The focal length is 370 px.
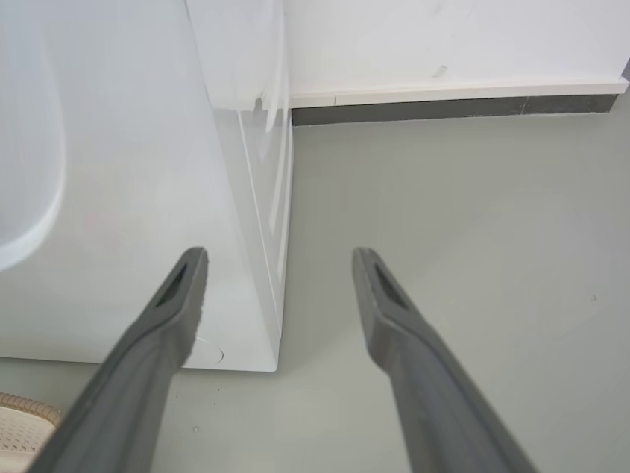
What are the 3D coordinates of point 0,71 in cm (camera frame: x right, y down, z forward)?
(-17.1, -9.0, 17.8)

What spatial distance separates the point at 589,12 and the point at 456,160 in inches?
12.98

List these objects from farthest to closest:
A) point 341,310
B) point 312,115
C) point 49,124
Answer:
point 312,115 → point 341,310 → point 49,124

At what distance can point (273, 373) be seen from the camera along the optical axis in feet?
1.566

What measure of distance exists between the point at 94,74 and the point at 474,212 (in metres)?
0.616

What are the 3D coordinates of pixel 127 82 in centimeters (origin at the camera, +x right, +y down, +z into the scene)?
(-8.9, -7.4, 16.5)

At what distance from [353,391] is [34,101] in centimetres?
43.6

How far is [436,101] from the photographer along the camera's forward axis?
0.805 meters

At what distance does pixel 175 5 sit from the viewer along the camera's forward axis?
14.3cm

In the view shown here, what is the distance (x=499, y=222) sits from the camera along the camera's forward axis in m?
0.634

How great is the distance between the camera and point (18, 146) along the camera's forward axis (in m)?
0.215

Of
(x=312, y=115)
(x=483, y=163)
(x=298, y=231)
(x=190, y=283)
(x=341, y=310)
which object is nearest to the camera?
(x=190, y=283)

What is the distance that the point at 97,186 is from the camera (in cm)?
21.4

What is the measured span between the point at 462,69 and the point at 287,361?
0.653 m

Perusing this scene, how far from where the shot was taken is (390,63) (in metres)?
0.751

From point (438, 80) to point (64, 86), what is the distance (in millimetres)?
755

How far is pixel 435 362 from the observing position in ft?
0.248

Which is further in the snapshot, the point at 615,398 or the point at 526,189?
the point at 526,189

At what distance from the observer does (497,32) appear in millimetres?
705

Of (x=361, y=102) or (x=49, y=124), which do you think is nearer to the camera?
(x=49, y=124)

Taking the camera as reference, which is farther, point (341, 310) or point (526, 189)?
point (526, 189)

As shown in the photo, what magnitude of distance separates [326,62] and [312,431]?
66.7 cm

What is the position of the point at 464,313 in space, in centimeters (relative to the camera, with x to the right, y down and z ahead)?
(20.5, 10.6, 53.0)
